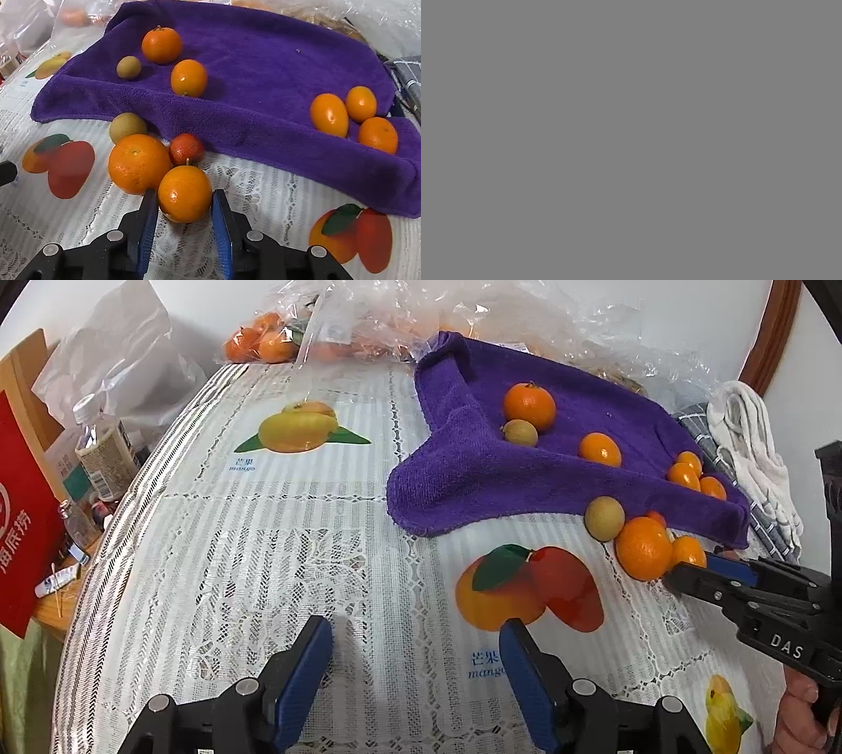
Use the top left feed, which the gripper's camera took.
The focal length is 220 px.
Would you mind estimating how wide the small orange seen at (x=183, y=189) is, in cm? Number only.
2.9

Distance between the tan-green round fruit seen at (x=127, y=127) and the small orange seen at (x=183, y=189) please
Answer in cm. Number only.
6.4

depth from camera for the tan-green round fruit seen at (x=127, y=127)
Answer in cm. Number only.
14.4

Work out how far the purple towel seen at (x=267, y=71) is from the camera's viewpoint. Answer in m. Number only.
0.203

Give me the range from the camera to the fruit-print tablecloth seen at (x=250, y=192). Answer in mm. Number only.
134

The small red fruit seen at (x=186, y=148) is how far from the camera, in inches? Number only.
5.3

